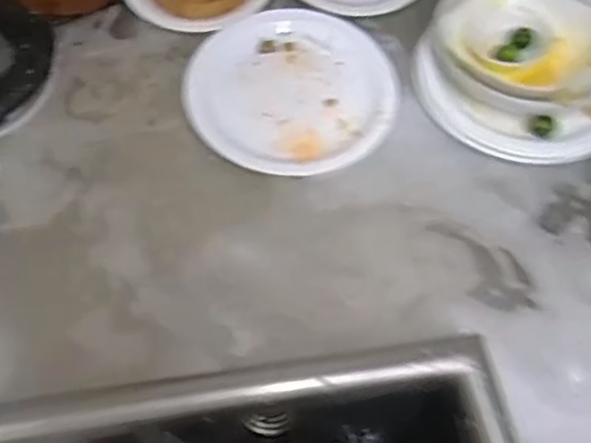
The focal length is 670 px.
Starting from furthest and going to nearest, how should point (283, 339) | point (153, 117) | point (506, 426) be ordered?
point (153, 117)
point (283, 339)
point (506, 426)

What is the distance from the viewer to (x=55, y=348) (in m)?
0.60

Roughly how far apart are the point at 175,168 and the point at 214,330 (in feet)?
0.60

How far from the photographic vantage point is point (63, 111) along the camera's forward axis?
28.61 inches

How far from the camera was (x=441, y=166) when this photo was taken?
709mm

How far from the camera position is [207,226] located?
67.0 cm

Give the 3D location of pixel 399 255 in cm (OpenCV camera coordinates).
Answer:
(10.3, 3.4, 66.8)

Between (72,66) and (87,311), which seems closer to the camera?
(87,311)

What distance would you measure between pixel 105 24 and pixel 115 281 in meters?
0.35

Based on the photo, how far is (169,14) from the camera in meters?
0.81

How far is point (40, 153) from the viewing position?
69.7 centimetres

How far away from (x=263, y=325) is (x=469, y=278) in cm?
20.5

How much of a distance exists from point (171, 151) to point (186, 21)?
0.639 feet

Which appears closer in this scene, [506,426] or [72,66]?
[506,426]

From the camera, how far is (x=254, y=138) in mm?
719

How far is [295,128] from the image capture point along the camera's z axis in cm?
73.1

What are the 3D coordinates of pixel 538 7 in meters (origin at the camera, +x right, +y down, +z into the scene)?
(0.265, -0.234, 0.747)

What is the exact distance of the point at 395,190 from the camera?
2.306 ft

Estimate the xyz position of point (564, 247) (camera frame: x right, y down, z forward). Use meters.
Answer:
(0.263, 0.025, 0.672)

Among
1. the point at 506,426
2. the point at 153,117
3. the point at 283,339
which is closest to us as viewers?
the point at 506,426

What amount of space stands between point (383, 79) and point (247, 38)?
0.544ft

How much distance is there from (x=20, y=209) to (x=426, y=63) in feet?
1.54

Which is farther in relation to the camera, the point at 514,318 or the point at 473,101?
the point at 473,101
